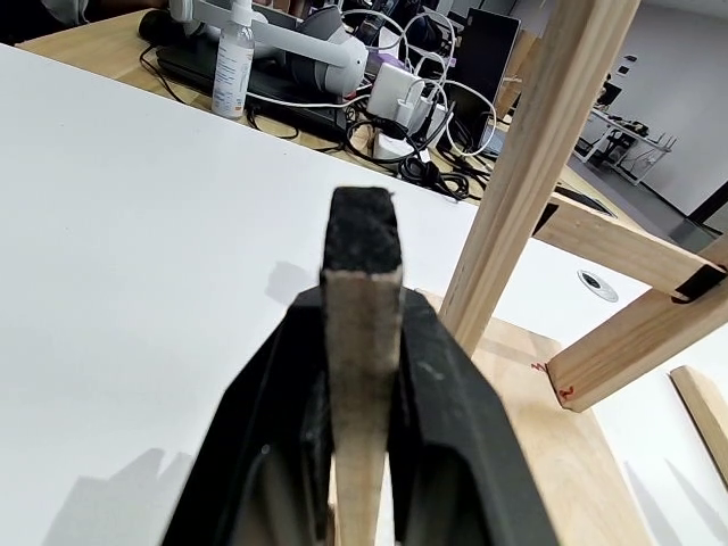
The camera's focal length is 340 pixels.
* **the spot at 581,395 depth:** 22.9 cm
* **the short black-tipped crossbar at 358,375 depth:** 6.4 cm
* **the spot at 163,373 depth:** 17.8 cm
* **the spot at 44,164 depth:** 25.1 cm
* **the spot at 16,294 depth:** 17.8 cm
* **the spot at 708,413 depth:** 32.1 cm
